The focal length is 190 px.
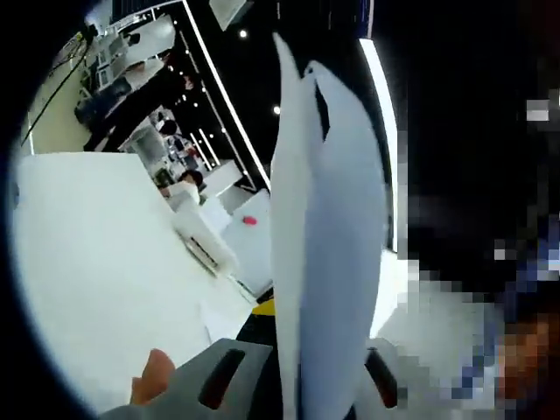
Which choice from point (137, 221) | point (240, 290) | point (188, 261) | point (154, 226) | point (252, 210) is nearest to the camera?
point (137, 221)

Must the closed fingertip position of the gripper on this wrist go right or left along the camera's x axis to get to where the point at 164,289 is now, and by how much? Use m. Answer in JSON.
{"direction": "left", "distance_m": 0.267}

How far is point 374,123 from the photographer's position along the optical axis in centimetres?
197.3

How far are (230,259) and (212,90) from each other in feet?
16.234

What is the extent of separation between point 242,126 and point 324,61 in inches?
107.36

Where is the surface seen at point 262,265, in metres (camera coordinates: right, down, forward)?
(-0.300, 0.481, 1.573)

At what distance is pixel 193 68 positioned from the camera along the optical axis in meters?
3.453

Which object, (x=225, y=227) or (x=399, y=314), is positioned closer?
(x=225, y=227)

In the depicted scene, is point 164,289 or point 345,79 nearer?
point 164,289

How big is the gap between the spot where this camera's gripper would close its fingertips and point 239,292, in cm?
110.4

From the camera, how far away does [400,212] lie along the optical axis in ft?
6.927

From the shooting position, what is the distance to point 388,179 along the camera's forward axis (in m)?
2.304

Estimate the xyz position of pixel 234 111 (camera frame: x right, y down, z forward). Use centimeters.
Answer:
(-143.2, -231.0, 366.2)

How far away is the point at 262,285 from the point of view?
1646mm

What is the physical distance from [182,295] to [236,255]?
104.6 centimetres

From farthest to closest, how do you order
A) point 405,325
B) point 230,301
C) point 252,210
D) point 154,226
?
1. point 405,325
2. point 252,210
3. point 230,301
4. point 154,226

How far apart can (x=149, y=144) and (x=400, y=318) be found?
380.3 cm

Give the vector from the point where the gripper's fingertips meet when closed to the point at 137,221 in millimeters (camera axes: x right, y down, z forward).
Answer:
(-414, -23, 228)

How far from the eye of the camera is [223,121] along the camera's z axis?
456.3cm

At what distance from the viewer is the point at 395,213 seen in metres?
2.055

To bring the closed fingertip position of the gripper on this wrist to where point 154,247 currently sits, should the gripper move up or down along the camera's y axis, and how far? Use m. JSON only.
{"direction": "down", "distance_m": 0.044}

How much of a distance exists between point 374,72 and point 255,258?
6.430ft

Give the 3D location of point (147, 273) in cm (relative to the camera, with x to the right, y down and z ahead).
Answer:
(-28.9, 12.1, 25.7)

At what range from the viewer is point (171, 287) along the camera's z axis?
31.7 cm

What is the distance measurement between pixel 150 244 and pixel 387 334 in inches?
101.20

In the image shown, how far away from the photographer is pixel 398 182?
1853 mm
